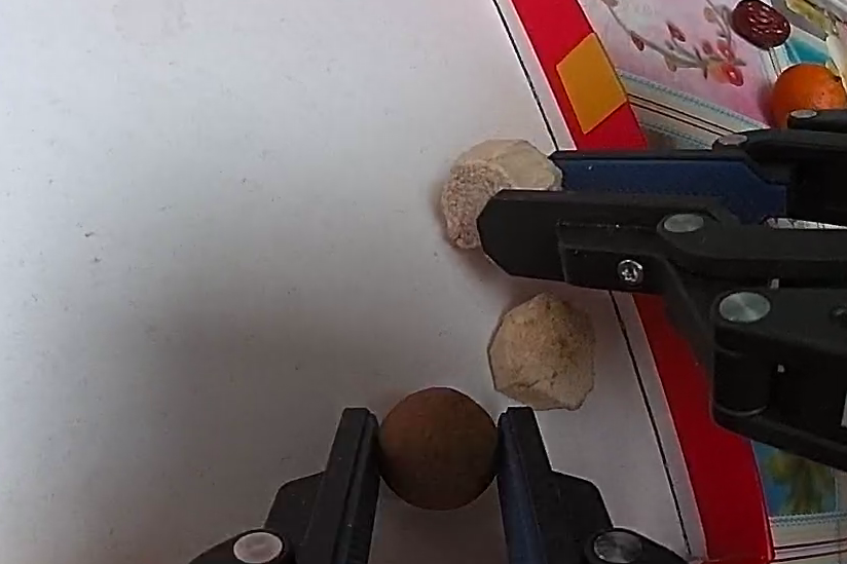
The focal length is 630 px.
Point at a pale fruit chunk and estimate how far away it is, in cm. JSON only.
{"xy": [493, 186], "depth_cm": 13.7}
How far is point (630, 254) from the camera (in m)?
0.104
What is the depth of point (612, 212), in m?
0.111
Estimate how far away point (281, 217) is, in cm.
14.1
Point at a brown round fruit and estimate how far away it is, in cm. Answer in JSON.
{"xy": [439, 453], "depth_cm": 10.7}
